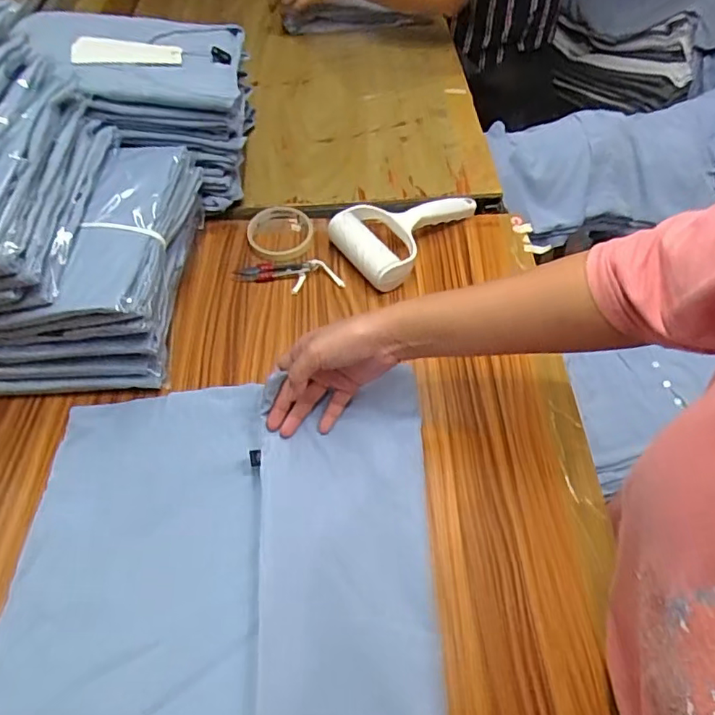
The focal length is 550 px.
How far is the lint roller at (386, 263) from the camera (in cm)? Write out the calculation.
Endpoints: (334, 215), (474, 215)
True size ≈ 17.0 cm
Size in the image = 474 - 334 = 140 px
Distance from the camera = focal length · true size / size in the image = 550 · 17.0 / 140 = 66.8 cm
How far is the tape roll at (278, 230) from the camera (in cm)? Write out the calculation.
Endpoints: (246, 234), (313, 234)
True size ≈ 8.4 cm
Size in the image = 313 - 246 = 67 px
Distance from the camera = focal length · true size / size in the image = 550 · 8.4 / 67 = 69.0 cm
